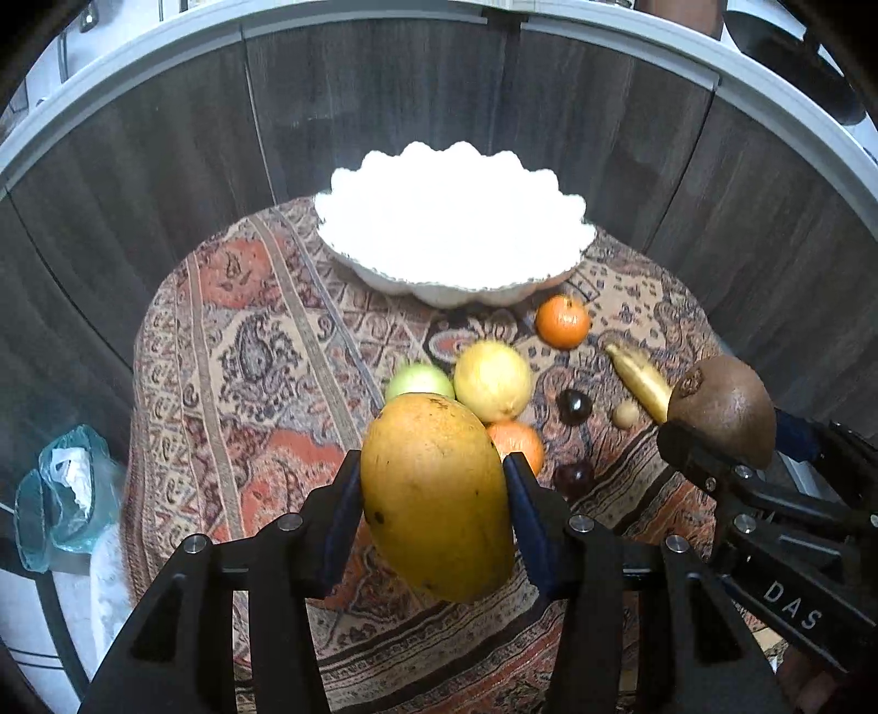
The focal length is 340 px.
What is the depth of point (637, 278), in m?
0.350
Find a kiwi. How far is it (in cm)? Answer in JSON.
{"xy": [722, 406], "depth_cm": 9.4}
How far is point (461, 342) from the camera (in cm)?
28.6
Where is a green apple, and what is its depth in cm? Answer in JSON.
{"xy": [420, 378], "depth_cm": 22.1}
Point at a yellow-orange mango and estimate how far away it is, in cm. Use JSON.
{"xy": [439, 497], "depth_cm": 8.9}
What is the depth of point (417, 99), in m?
0.428
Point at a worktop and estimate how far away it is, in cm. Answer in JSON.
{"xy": [220, 340], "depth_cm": 27.4}
